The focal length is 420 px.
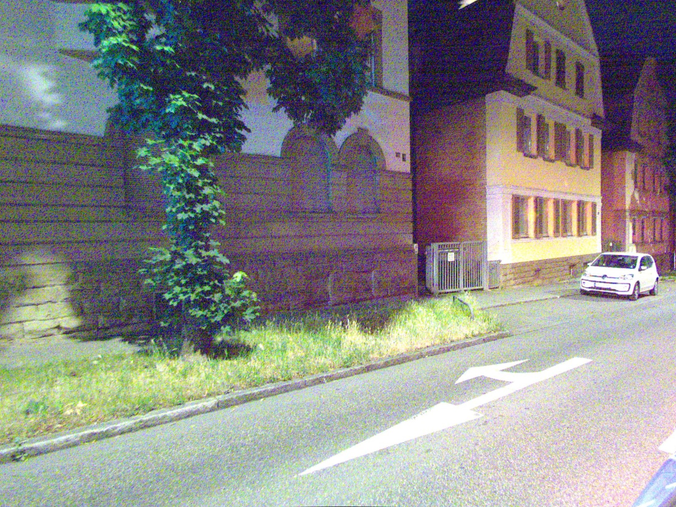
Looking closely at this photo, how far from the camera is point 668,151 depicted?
27.4 meters

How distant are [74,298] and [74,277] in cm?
31

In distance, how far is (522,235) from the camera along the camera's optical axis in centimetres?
1542

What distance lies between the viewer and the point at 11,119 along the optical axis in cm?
604

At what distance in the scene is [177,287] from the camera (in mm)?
4792

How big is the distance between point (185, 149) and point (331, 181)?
533 cm

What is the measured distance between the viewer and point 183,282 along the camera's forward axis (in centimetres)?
498

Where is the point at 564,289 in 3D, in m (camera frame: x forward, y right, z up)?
(14.60, 7.98, -1.21)

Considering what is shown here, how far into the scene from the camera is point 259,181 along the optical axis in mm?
8469

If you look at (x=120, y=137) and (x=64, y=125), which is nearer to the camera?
(x=64, y=125)

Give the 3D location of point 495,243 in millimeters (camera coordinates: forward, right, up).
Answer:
(14785, 5601, 331)

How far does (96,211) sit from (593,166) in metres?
20.7

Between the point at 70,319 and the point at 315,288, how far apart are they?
4.68 m

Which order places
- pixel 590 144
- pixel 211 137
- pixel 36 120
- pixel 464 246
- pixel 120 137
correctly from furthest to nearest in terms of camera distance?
1. pixel 590 144
2. pixel 464 246
3. pixel 120 137
4. pixel 36 120
5. pixel 211 137

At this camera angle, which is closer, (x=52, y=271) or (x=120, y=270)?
(x=52, y=271)

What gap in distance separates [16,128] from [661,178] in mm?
32714

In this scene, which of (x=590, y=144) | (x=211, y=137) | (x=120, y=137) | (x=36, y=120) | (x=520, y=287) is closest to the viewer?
(x=211, y=137)

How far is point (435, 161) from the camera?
54.7 feet

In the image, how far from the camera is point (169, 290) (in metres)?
4.87

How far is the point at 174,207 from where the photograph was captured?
182 inches

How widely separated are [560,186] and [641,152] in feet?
35.8

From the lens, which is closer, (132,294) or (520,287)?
(132,294)

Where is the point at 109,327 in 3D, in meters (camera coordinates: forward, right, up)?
(6.85, -3.69, -1.15)
